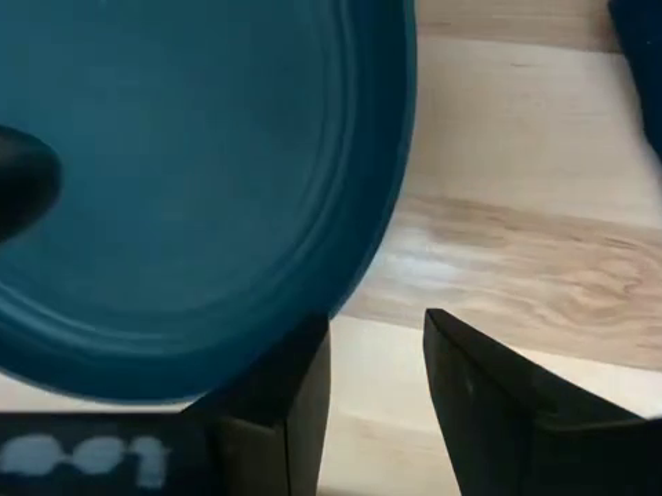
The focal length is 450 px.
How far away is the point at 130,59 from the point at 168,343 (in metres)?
0.096

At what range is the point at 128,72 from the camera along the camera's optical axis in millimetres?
140

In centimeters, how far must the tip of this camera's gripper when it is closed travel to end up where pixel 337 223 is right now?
4.3

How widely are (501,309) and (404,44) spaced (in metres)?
0.084

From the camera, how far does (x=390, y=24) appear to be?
0.117m

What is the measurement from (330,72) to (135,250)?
0.299ft

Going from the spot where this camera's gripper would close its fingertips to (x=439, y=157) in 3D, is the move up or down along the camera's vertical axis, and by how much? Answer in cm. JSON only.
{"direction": "up", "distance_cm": 4.6}

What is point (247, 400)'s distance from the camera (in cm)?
6.3

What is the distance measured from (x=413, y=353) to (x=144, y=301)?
0.324 ft

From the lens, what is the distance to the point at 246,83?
0.133m

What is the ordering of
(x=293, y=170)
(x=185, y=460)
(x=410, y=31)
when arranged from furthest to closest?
1. (x=293, y=170)
2. (x=410, y=31)
3. (x=185, y=460)

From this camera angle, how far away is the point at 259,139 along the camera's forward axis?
13.8 cm

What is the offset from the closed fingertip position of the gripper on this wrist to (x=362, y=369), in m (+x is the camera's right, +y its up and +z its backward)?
(-0.001, -0.024, -0.052)

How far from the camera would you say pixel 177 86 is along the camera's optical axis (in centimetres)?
13.8

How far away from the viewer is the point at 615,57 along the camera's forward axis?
111mm

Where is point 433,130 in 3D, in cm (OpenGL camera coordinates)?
(2.9, 3.4, -12.7)

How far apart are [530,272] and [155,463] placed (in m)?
0.125

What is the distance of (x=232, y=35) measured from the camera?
13.0 cm

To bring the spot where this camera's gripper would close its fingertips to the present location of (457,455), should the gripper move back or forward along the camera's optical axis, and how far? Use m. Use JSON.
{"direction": "back", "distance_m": 0.024}

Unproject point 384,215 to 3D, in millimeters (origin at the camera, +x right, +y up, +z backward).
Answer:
(16, 10, -131)

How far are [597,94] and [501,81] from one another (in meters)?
0.025

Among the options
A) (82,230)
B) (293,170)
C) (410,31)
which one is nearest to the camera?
(410,31)

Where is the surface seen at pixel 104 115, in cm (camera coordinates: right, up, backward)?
(-7.3, 4.3, -14.6)

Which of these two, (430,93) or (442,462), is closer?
(430,93)

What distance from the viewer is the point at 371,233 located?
13.4 centimetres

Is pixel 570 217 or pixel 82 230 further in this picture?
pixel 82 230

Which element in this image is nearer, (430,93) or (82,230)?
(430,93)
